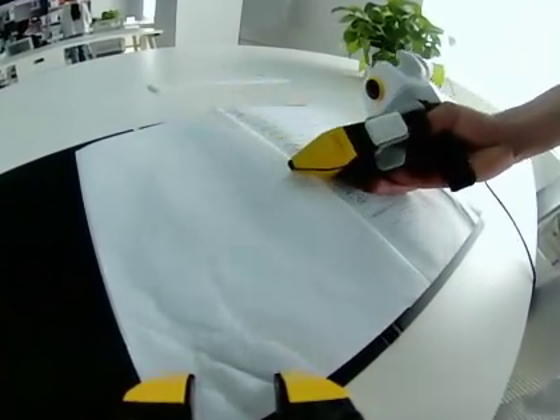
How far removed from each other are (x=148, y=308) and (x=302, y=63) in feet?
2.99

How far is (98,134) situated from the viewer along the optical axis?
0.27 metres

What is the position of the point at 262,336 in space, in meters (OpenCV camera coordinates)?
(-0.008, 0.064, 0.132)

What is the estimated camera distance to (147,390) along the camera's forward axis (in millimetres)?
75

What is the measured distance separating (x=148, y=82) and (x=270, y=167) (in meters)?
0.37

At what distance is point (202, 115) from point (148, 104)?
0.11m

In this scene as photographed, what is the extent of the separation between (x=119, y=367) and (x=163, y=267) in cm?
6.5

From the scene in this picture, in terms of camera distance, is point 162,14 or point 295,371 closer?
point 295,371

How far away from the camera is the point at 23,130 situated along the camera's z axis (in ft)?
0.90

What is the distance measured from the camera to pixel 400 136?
0.679ft

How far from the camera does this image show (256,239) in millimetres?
182

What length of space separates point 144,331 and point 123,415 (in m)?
0.06

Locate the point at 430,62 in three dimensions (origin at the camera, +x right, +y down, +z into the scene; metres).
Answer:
(0.502, -0.487, 0.727)

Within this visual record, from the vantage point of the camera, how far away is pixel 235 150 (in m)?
0.26

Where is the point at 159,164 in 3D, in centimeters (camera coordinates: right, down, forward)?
(-10.5, -4.3, 23.2)

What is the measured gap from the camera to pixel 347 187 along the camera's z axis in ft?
0.81

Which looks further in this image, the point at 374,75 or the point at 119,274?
the point at 374,75

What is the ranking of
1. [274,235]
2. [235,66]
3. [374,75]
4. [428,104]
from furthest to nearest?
[235,66], [374,75], [428,104], [274,235]

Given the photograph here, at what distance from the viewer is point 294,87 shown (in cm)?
53.7

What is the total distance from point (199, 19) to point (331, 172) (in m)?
2.83

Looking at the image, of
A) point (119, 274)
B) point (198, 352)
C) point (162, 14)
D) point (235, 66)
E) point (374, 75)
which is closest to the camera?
point (198, 352)

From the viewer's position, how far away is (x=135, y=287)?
0.451 ft
